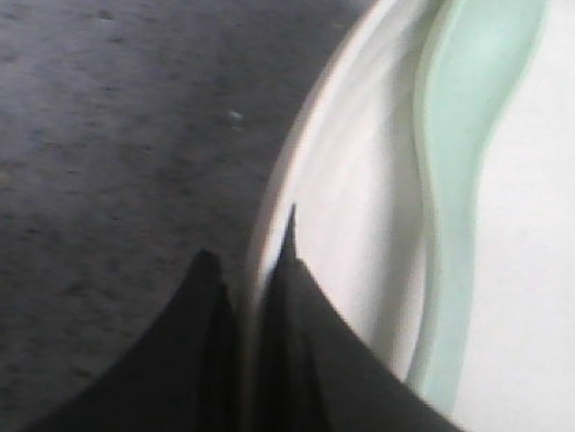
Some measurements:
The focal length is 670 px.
Depth of the point at <419, 218> from the viewer (mm)? Reply in plain English.
The point at <419, 218> sits about 175 mm away.

What's the depth to the point at <480, 105> (mm)? Reply in plain English.
The camera is 180 mm from the point at <480, 105>.

Estimate the camera's range to the point at <13, 323>. Report lengths in mm. Reply in plain English.
Somewhere near 186 mm.

Which object, the point at <305, 336> or the point at <400, 44>, has more distance to the camera? Reply in plain English.
The point at <400, 44> is deeper.

How far away from the viewer does the point at <203, 80> sit (mm)? Reply in plain English.
242 mm from the camera.

The point at <253, 104>: more than 600 mm from the lens or not? Return a boolean.
false

